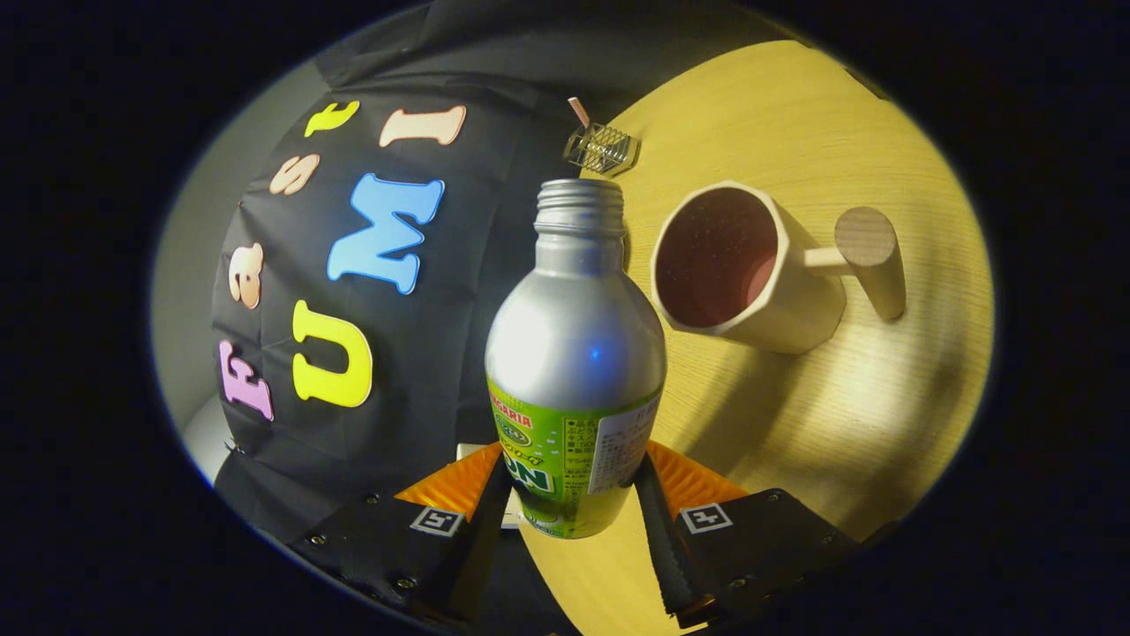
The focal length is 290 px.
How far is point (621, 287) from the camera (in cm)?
8.6
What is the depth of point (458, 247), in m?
0.71
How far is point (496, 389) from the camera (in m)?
0.09
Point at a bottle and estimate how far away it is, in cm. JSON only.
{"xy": [574, 353], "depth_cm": 7.6}
